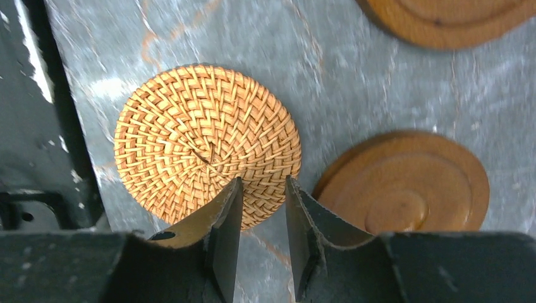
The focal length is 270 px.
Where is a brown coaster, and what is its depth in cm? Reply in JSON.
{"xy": [404, 183], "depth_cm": 15.7}
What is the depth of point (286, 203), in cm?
14.2
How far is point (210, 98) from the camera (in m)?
0.130
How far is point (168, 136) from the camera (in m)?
0.135
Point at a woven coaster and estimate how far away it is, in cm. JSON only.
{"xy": [207, 132], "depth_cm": 13.5}
